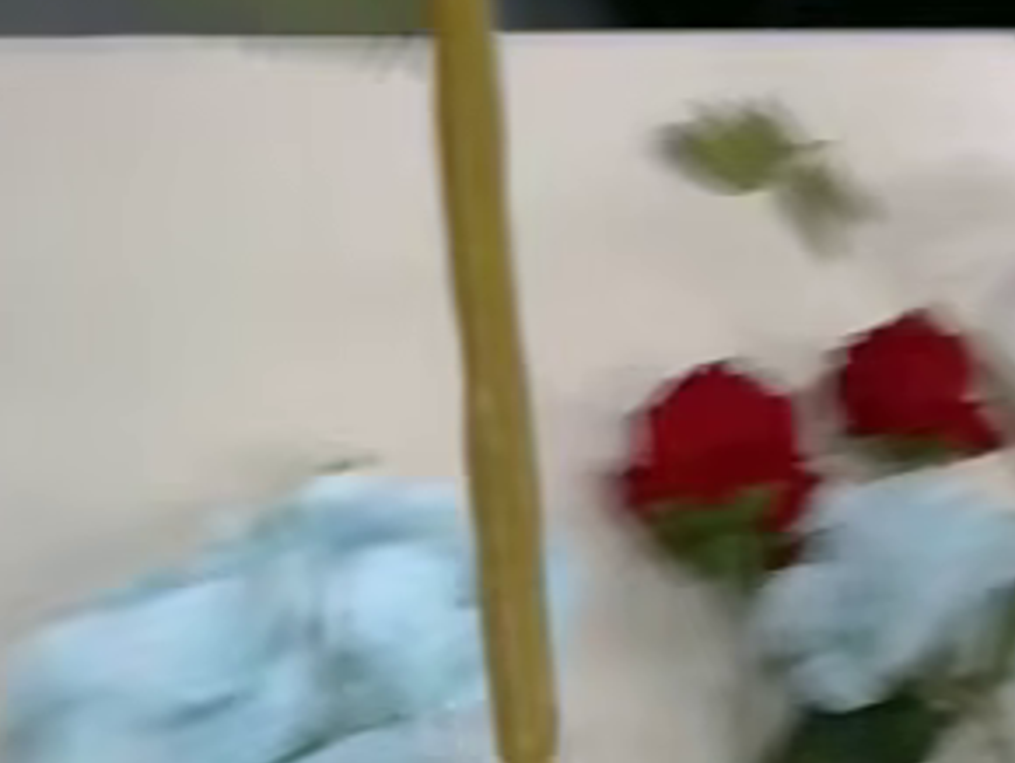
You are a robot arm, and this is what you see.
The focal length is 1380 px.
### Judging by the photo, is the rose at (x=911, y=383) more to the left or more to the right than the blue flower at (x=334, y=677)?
Right

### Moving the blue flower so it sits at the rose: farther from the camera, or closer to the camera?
Farther

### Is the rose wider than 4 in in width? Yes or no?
No

